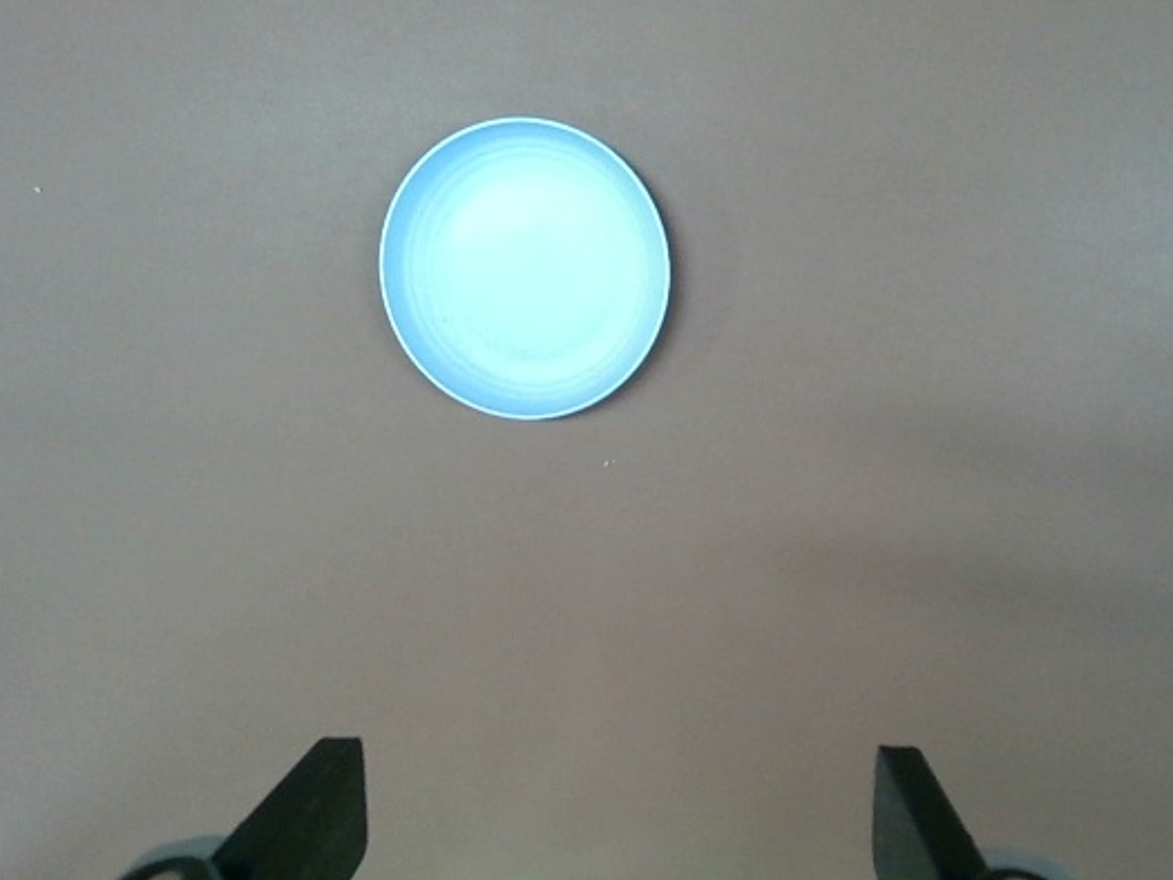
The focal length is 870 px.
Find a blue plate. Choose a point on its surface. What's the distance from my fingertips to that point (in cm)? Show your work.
Where the fingertips would meet: pixel (620, 797), depth: about 16.4 cm
Blue plate: pixel (526, 266), depth: about 60.3 cm
Forward = object depth - fingertip depth = 60.3 - 16.4 = 43.9 cm
Right of the fingertips: about -9.3 cm
Down from the fingertips: about -20.3 cm
Distance = sqrt(forward^2 + right^2 + down^2) = sqrt(43.9^2 + (-9.3)^2 + (-20.3)^2) = 49.3 cm
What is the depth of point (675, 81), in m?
0.57
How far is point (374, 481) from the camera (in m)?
0.65
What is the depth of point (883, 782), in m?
0.15
